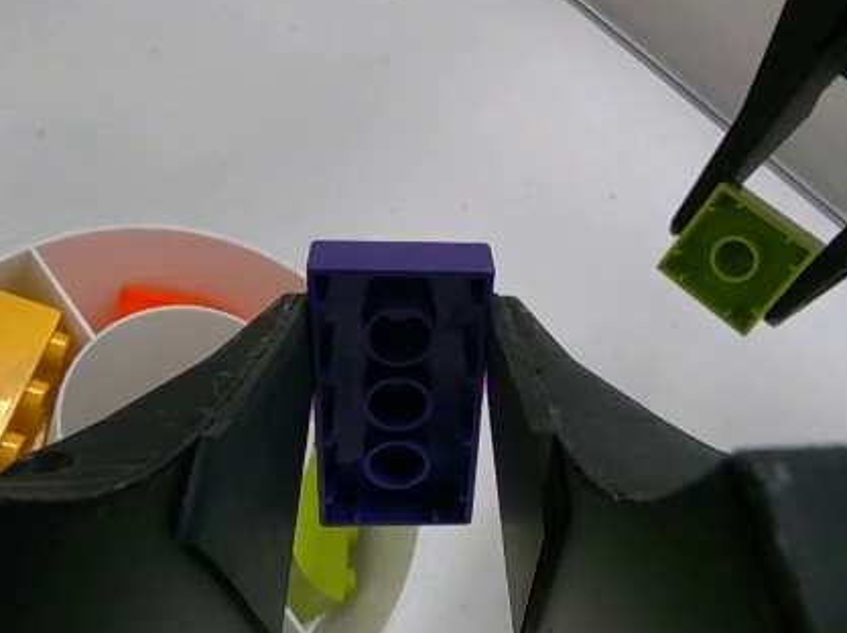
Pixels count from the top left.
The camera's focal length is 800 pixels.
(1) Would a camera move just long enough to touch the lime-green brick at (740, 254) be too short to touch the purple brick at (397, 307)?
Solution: No.
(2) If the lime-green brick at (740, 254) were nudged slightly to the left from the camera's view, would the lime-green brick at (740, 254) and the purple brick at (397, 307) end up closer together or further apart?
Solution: Closer together.
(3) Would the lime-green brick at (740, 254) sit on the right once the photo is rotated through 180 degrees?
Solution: No.
